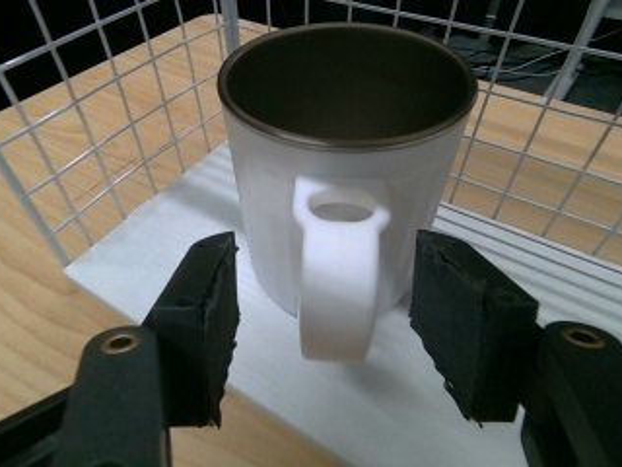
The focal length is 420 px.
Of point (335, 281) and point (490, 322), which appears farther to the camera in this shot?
point (335, 281)

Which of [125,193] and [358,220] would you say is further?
[125,193]

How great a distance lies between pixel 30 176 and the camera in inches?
11.47

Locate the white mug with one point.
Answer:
[346,164]

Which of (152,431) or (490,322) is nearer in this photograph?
(152,431)

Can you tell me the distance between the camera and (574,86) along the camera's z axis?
1.86 m

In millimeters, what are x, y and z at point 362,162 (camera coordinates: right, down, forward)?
(15, -20, 121)

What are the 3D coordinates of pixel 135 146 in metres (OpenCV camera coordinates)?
(-0.135, -0.066, 0.317)

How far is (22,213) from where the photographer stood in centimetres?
26.5

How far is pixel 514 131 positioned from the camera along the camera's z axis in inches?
13.10

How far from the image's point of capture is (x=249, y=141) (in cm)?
12.9

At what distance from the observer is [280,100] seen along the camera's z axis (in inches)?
7.25

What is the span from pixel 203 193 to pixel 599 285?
0.22 m

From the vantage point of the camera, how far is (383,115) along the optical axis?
0.620 feet

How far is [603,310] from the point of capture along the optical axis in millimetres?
205

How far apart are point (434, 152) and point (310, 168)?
38 millimetres

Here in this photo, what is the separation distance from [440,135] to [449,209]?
0.13 m

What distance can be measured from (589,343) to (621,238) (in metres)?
0.23
